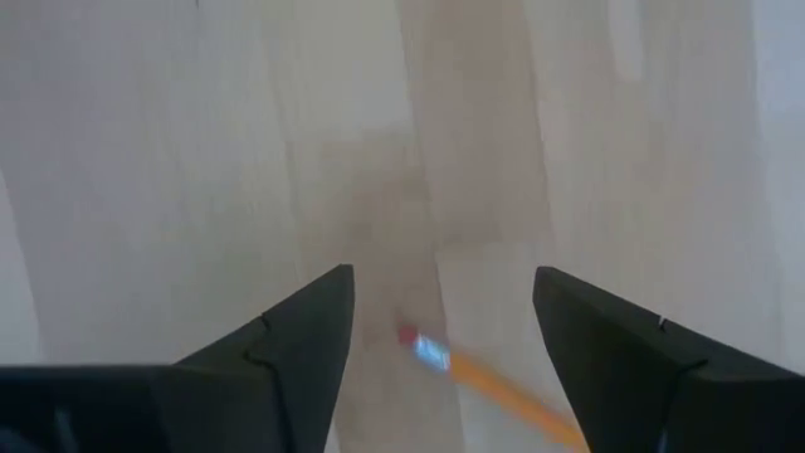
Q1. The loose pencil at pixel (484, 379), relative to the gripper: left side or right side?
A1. right

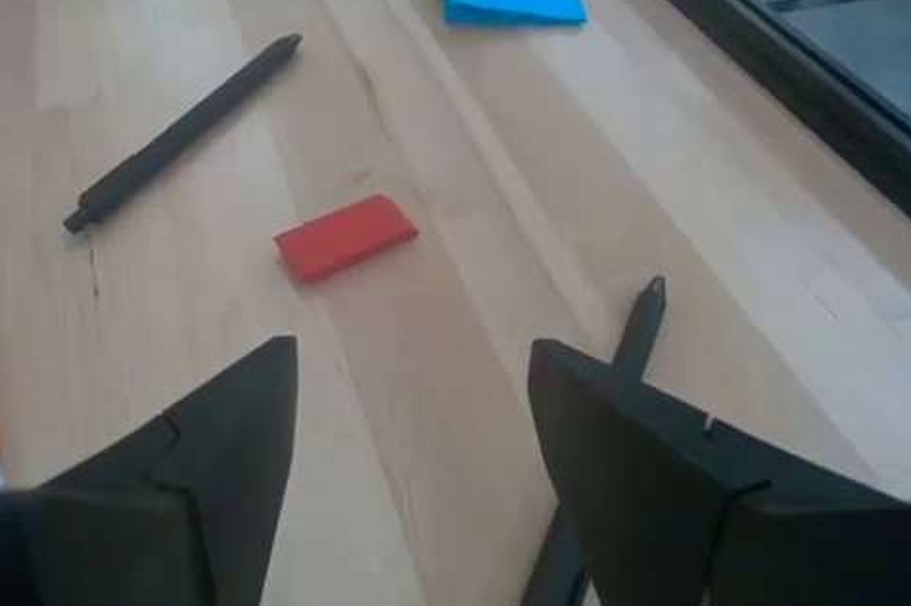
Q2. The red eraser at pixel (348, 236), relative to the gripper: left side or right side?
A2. left

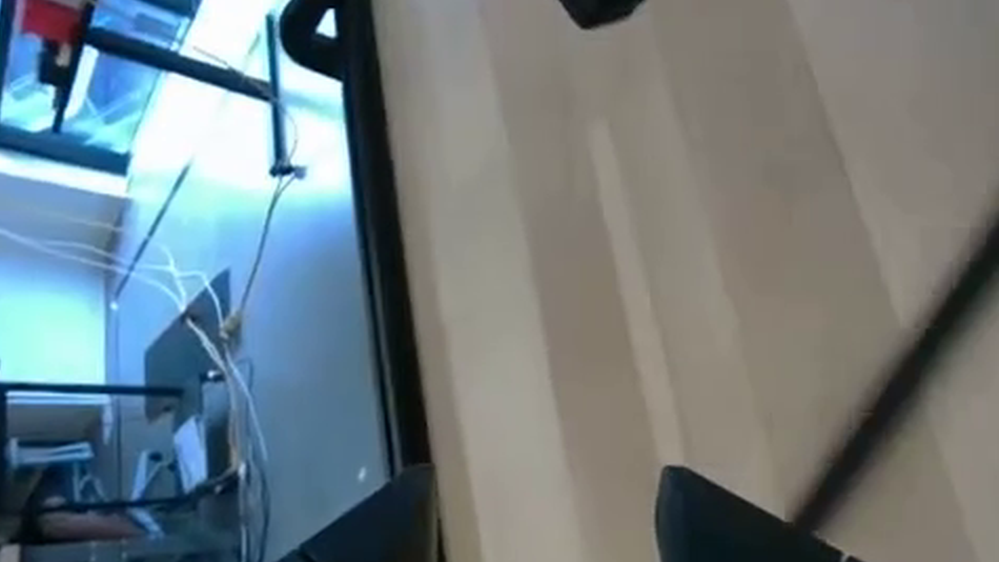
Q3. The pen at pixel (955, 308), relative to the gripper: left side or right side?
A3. right

